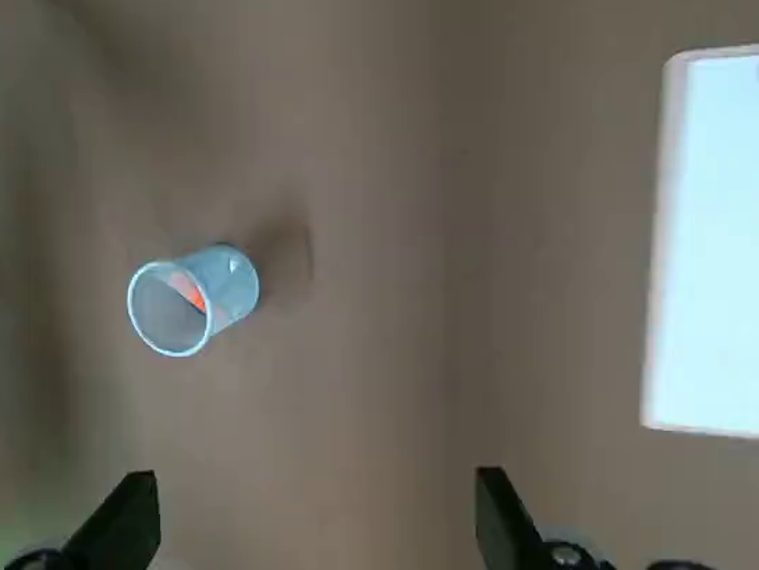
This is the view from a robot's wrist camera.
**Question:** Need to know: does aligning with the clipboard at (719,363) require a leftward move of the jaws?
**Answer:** no

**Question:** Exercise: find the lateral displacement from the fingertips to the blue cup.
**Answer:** left: 16.2 cm

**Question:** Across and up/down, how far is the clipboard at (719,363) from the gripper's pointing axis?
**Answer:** right: 31.1 cm, down: 4.5 cm

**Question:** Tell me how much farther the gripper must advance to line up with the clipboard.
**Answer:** 28.4 cm

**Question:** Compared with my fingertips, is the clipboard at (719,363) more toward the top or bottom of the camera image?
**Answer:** top

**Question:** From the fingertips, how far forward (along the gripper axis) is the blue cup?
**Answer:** 39.1 cm

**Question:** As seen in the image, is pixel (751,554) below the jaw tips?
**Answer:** yes

